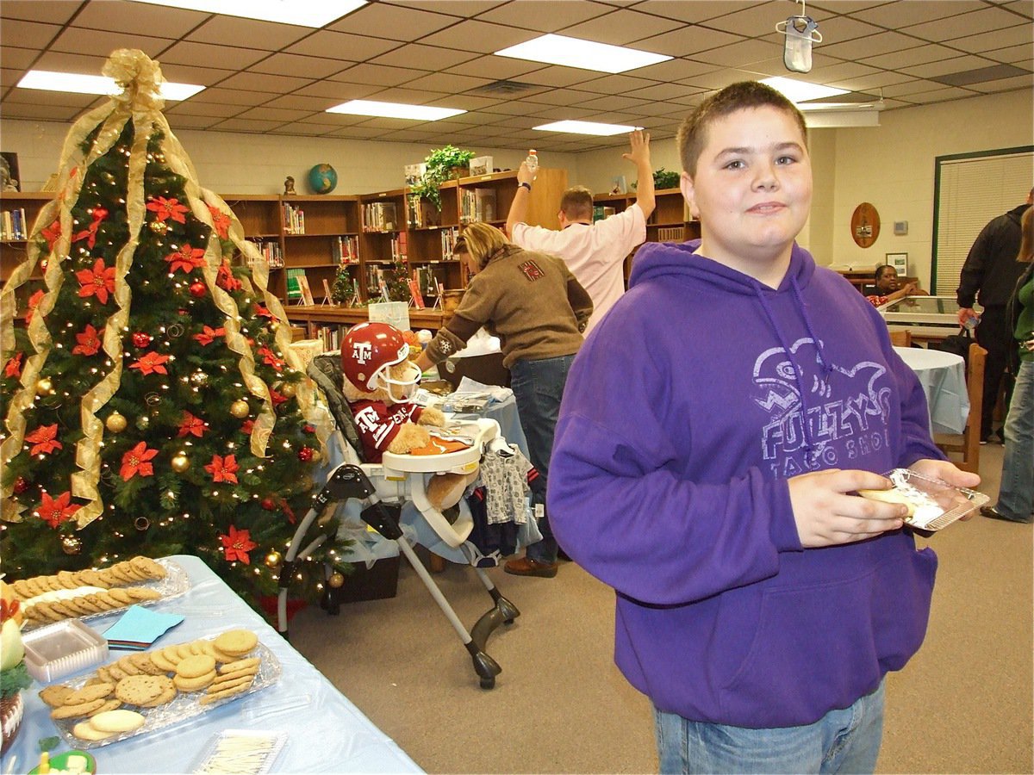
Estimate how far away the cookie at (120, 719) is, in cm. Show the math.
Opposite edges: (91, 724), (145, 717)
True size ≈ 7.0 cm
Size in the image = √((145 - 91)² + (724 - 717)²) = 54 px
Focal length ≈ 780 px
Depth = focal length · true size / size in the image = 780 · 7.0 / 54 = 101.1 cm
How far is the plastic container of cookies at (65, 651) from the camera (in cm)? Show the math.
Opposite edges: (26, 666), (105, 639)
True size ≈ 12.7 cm
Size in the image = √((105 - 26)² + (666 - 639)²) = 83 px
Depth = focal length · true size / size in the image = 780 · 12.7 / 83 = 119.3 cm
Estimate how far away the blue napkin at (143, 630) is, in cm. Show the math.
Opposite edges: (103, 634), (183, 617)
True size ≈ 13.5 cm
Size in the image = √((183 - 103)² + (634 - 617)²) = 82 px
Depth = focal length · true size / size in the image = 780 · 13.5 / 82 = 128.4 cm
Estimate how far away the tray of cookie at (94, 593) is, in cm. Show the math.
Opposite edges: (19, 607), (186, 575)
True size ≈ 30.8 cm
Size in the image = √((186 - 19)² + (607 - 575)²) = 170 px
Depth = focal length · true size / size in the image = 780 · 30.8 / 170 = 141.3 cm
